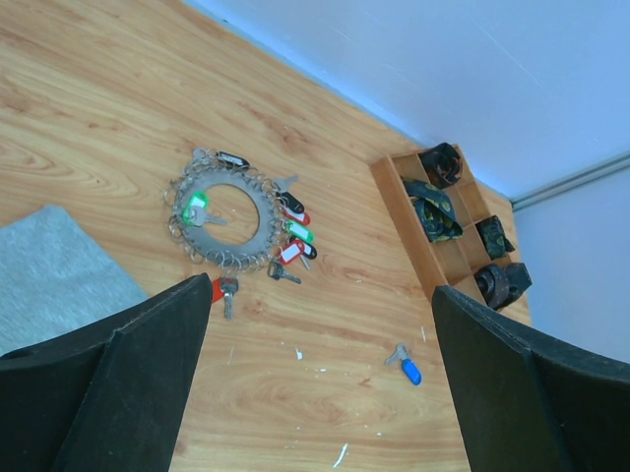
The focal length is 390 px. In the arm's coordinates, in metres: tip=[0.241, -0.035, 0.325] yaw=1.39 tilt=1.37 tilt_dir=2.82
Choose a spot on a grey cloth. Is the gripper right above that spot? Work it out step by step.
Grey cloth: at (62, 284)
Spot straight below the gripper: (139, 366)
Error right in the picture ≈ -0.086 m
Error up in the picture ≈ 0.061 m
Picture right, in the arm's axes = (cos(yaw), sin(yaw)) = (cos(1.39), sin(1.39)) = (0.180, 0.984)
Picture up, in the arm's axes = (-sin(yaw), cos(yaw)) = (-0.984, 0.180)
Move = error right · picture right + error up · picture up = -0.086 · (0.180, 0.984) + 0.061 · (-0.984, 0.180) = (-0.076, -0.074) m
Target = tip + move = (0.241, -0.035) + (-0.076, -0.074) = (0.165, -0.109) m
Length of the move = √((-0.076)² + (-0.074)²) = 0.106 m
Lined up (within 0.02 m)? 0.106 ≥ 0.02, so no
